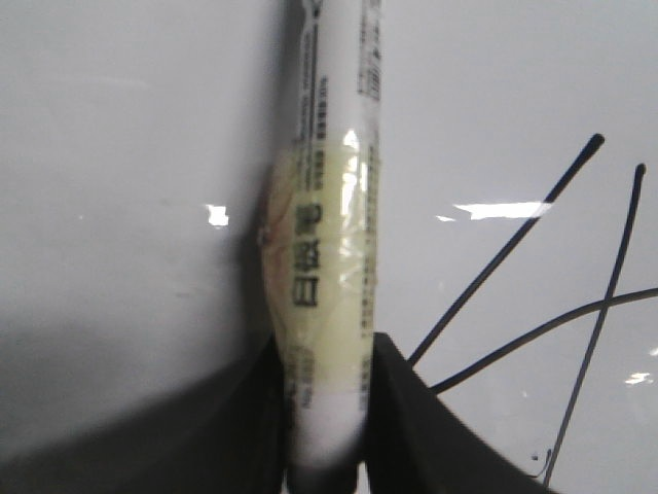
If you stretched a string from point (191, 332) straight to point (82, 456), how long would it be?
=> The distance separating point (191, 332) and point (82, 456) is roughly 3.5 cm.
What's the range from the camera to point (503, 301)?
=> Measured from the camera, point (503, 301) is 14.6 cm away.
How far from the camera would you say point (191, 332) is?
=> From where the picture was taken, point (191, 332) is about 11.5 cm away.
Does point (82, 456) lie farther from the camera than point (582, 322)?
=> no
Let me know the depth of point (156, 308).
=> The camera sees point (156, 308) at a depth of 11.1 cm.
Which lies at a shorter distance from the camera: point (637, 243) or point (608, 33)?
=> For point (637, 243) versus point (608, 33), closer to the camera is point (608, 33).
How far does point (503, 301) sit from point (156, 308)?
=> The straight-line distance between point (156, 308) and point (503, 301) is 9.4 cm.
